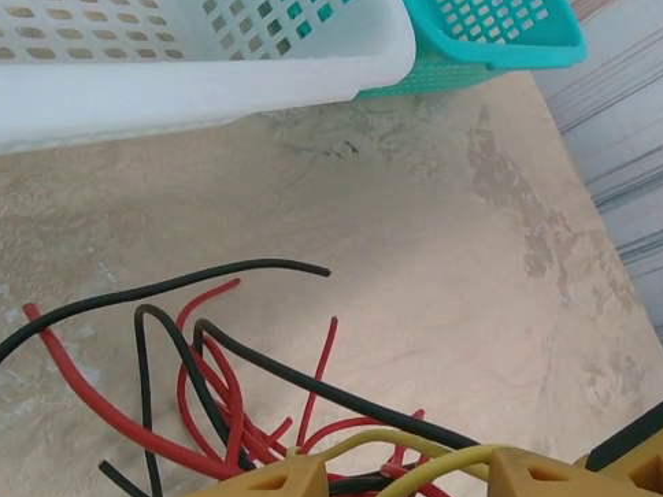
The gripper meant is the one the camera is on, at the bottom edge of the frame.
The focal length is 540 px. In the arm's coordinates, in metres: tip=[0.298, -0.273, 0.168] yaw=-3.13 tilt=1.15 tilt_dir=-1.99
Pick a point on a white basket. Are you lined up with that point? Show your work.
White basket: at (92, 45)
Going straight down, the gripper lands at: (403, 473)
Gap right in the image: about -0.064 m
Gap up in the image: about 0.193 m
Image right, in the arm's axes = (cos(yaw), sin(yaw)) = (cos(-3.13), sin(-3.13)) = (-1.000, -0.012)
Image up, in the arm's axes = (-sin(yaw), cos(yaw)) = (0.012, -1.000)
Move = gap right * image right + gap up * image up = -0.064 * (-1.000, -0.012) + 0.193 * (0.012, -1.000) = (0.066, -0.192) m
Goal = tip + move = (0.298, -0.273) + (0.066, -0.192) = (0.364, -0.465) m
Length of the move = sqrt(0.066^2 + (-0.192)^2) = 0.203 m
Lined up (within 0.02 m)? 0.203 >= 0.02, so no
